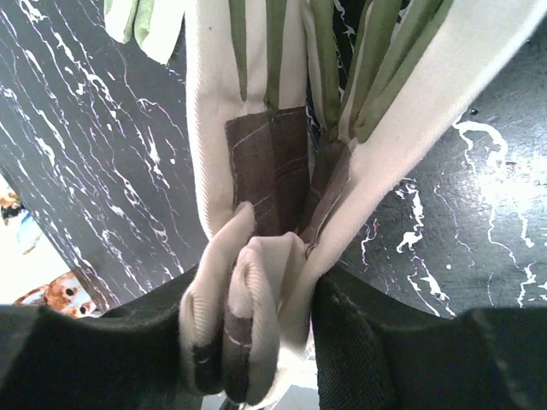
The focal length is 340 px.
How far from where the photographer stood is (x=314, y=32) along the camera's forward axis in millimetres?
175

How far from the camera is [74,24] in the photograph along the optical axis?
0.30 metres

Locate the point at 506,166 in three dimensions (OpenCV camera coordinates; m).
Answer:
(0.122, -0.022, 0.174)

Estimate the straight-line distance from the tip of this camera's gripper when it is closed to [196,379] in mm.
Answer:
73

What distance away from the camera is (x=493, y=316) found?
0.03 meters

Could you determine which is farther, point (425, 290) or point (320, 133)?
point (425, 290)

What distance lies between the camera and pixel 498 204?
0.18 m

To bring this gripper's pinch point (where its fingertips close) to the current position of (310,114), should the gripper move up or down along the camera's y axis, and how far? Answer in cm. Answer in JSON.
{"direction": "up", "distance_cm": 7.8}

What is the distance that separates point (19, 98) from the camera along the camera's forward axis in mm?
426

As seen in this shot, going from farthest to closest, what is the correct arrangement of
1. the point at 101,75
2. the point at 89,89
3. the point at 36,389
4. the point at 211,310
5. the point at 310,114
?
the point at 89,89 > the point at 101,75 > the point at 310,114 > the point at 211,310 > the point at 36,389

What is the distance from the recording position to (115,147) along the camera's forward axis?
0.36m

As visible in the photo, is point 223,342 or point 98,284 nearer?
point 223,342

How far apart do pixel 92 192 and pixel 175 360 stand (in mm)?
442

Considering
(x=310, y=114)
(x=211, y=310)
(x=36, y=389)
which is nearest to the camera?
(x=36, y=389)

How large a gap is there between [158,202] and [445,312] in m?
0.29

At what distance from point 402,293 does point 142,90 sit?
0.905 feet

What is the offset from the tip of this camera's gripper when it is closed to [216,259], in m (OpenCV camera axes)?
(-0.014, -0.005, -0.053)

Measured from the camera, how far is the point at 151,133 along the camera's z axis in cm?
31.7

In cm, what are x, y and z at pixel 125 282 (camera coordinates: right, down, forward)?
(-23.8, 11.8, 53.4)

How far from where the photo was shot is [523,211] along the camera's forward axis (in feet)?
0.59

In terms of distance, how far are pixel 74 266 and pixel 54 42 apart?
1.454 ft

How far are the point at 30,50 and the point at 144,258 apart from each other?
10.72 inches

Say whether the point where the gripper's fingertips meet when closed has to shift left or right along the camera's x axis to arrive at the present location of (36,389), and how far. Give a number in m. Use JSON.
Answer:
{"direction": "left", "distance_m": 0.020}

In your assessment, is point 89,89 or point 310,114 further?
point 89,89

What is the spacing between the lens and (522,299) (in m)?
0.20

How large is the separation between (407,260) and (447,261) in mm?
26

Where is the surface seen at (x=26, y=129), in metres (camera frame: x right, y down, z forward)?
(-0.343, -0.110, 0.459)
